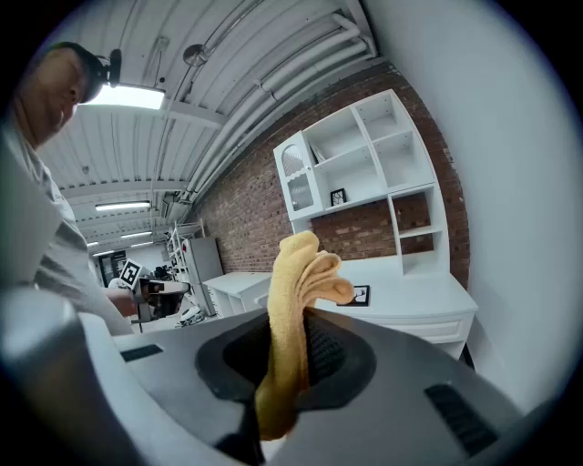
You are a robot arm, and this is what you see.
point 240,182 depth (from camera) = 189cm.
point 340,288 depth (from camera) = 12cm.
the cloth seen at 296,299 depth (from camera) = 10cm.
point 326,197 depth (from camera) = 100cm.
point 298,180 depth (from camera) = 100cm.
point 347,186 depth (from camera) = 101cm.
